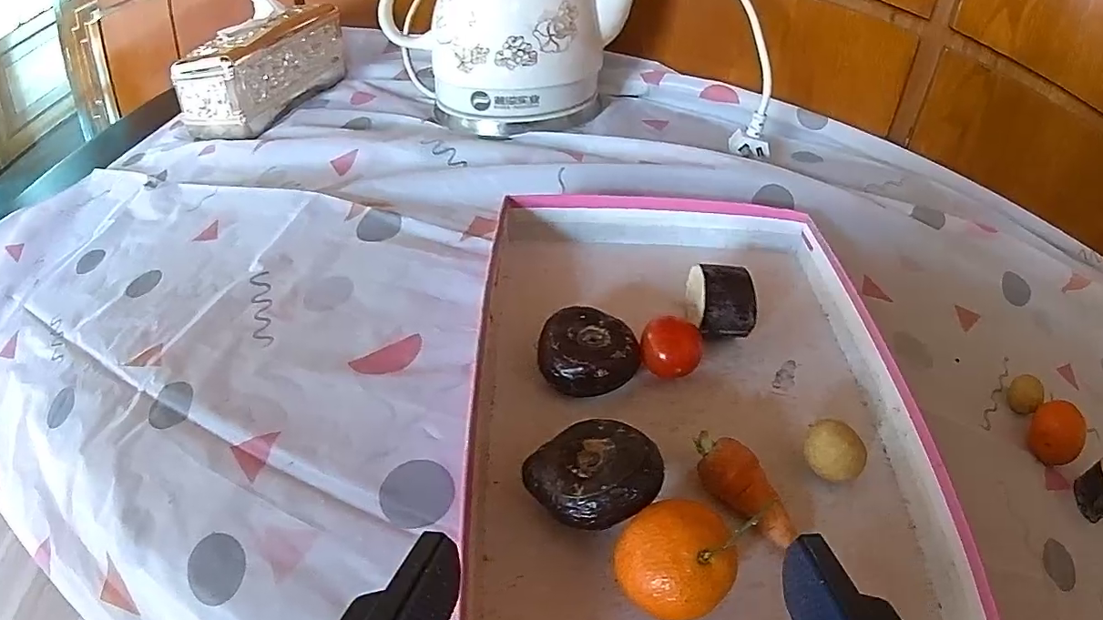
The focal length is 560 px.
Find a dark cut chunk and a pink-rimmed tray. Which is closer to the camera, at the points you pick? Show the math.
Dark cut chunk: pixel (725, 300), depth ≈ 25.8 cm
Pink-rimmed tray: pixel (934, 476), depth ≈ 20.8 cm
Compare the depths: 20.8 < 25.8
Answer: pink-rimmed tray
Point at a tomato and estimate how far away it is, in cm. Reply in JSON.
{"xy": [672, 346], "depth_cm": 24.6}
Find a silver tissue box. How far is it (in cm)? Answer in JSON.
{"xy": [258, 66], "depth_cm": 38.8}
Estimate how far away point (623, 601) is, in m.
0.19
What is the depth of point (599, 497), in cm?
18.7
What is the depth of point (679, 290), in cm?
30.4
